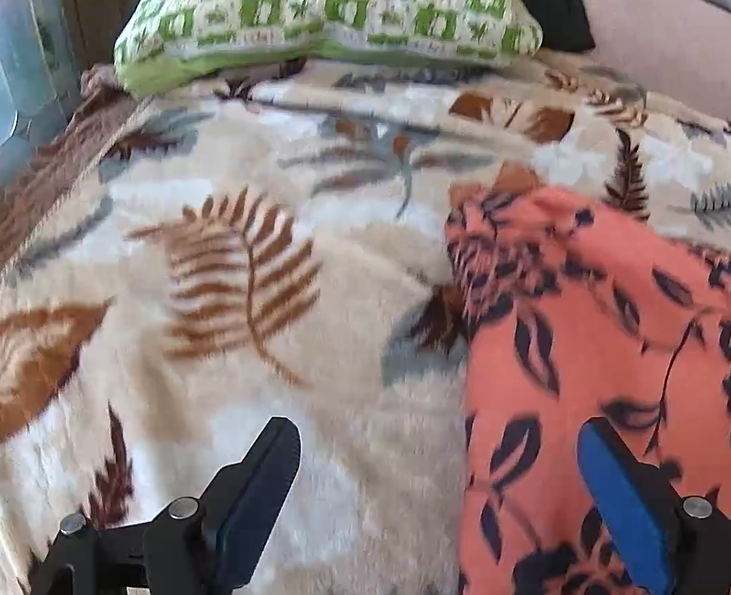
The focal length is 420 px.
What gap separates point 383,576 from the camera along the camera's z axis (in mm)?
143

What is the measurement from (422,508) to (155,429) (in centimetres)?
13.1

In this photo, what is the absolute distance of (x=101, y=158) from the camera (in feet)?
1.21

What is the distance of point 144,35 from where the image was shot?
35.7 cm

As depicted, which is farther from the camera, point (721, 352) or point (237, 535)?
point (721, 352)

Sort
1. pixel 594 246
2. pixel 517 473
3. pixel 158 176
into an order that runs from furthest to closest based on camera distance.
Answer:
pixel 158 176, pixel 594 246, pixel 517 473

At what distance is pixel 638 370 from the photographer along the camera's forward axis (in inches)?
5.61

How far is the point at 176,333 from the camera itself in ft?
0.73

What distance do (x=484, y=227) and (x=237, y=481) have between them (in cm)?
18.5

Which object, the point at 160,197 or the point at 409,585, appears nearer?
the point at 409,585

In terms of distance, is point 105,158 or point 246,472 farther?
point 105,158

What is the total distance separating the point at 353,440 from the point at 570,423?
96mm

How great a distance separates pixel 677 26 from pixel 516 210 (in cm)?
51.7

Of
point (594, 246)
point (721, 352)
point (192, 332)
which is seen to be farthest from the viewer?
point (192, 332)

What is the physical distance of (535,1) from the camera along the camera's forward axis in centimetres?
42.9

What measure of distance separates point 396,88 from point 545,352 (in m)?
0.35

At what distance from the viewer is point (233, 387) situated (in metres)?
0.20

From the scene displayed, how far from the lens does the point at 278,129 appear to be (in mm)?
368

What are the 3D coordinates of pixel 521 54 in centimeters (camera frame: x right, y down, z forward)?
(16.2, -27.5, 38.8)

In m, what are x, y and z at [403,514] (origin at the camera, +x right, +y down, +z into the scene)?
(0.013, 0.091, 0.160)

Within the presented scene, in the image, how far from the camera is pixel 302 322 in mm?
228

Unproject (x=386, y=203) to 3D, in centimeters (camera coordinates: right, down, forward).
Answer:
(1.4, -6.8, 29.6)

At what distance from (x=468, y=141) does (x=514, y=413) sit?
11.29 inches
